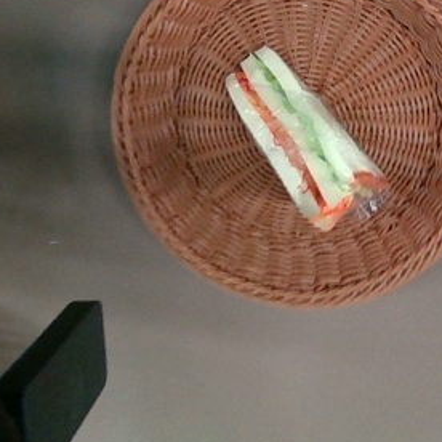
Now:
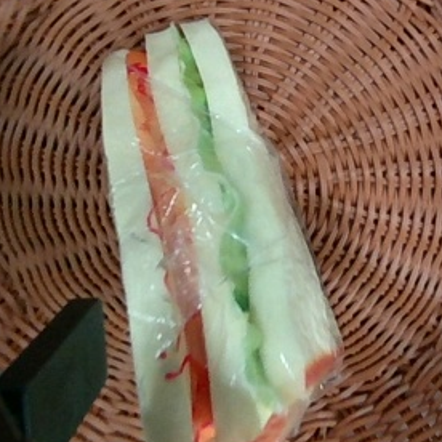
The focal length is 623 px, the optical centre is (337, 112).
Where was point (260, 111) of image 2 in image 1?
[305, 79]
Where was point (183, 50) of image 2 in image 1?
[260, 64]
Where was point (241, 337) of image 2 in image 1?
[325, 170]
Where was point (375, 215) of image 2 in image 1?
[378, 110]
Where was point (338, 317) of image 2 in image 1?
[380, 167]
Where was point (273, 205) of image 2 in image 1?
[322, 118]
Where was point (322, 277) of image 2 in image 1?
[365, 149]
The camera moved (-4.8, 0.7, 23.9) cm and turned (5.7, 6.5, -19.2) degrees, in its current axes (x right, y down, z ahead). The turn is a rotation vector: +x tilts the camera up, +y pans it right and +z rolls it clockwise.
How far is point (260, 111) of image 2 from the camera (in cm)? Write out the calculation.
In image 1: (305, 79)
Lens distortion: small
Corrected for the turn = (305, 79) rotated by (-5.7, -6.5, 19.2) degrees = (237, 119)
Disparity in x = 237 − 260 = -23 px
Pixels from centre = 237 − 337 = -100 px
Depth = (focal length × move right − pixels from centre × move ahead) / disparity = (623 × (-4.8) − (-100) × 23.9) / (-23) = (-2990.4 − (-2390)) / (-23) = -600.4 / (-23) = 26.1 cm
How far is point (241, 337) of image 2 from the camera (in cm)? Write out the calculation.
In image 1: (325, 170)
Lens distortion: small
Corrected for the turn = (325, 170) rotated by (-5.7, -6.5, 19.2) degrees = (225, 214)
Disparity in y = 214 − 337 = -123 px
Pixels from centre = 214 − 112 = 102 px
Depth = (focal length × move down − pixels from centre × move ahead) / disparity = (623 × 0.7 − 102 × 23.9) / (-123) = (436.1 − 2437.8) / (-123) = -2001.7 / (-123) = 16.3 cm
